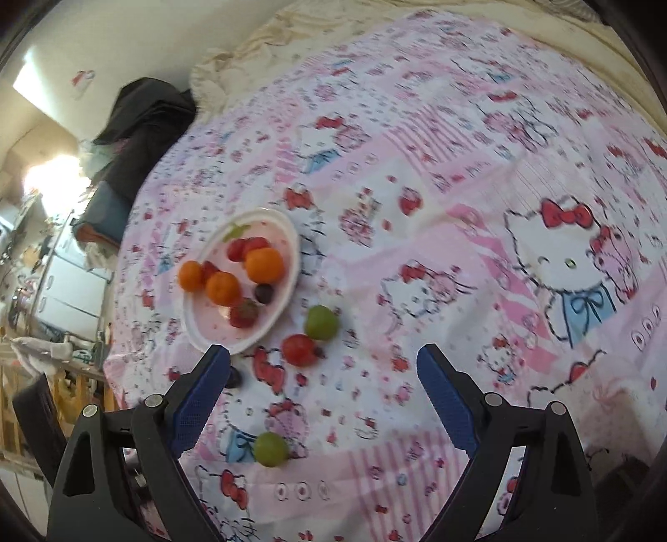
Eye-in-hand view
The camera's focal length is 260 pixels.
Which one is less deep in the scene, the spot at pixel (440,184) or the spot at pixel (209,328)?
the spot at pixel (440,184)
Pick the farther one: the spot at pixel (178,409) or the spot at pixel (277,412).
the spot at pixel (277,412)
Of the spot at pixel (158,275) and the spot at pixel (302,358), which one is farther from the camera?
the spot at pixel (158,275)
